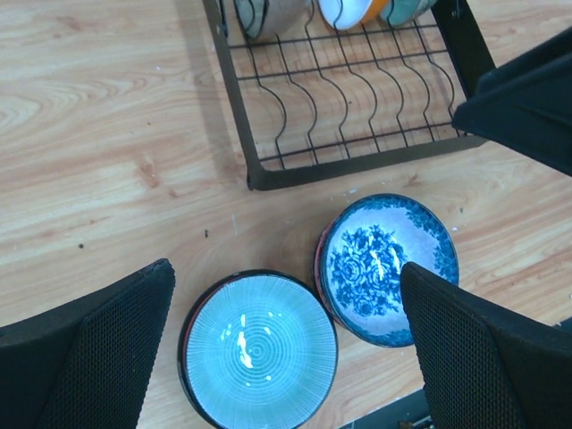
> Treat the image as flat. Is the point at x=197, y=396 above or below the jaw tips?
Below.
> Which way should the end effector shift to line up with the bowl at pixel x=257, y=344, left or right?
Left.
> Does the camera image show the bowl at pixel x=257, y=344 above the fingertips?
No.
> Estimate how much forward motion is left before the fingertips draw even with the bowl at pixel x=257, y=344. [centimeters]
About 3.4 cm.
